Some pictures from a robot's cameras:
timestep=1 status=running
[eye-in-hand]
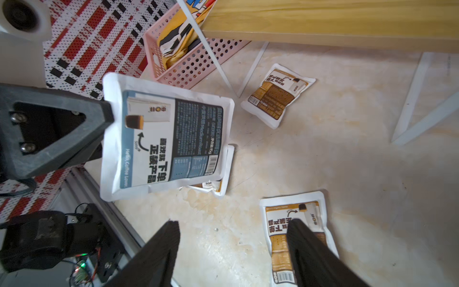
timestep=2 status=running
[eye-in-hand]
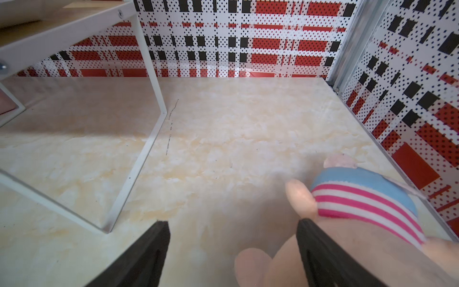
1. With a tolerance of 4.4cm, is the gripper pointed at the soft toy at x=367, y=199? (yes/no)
no
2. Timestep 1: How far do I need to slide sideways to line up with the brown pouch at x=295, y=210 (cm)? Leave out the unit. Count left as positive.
-9.6
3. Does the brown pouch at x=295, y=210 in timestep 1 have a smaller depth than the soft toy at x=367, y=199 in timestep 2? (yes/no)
no
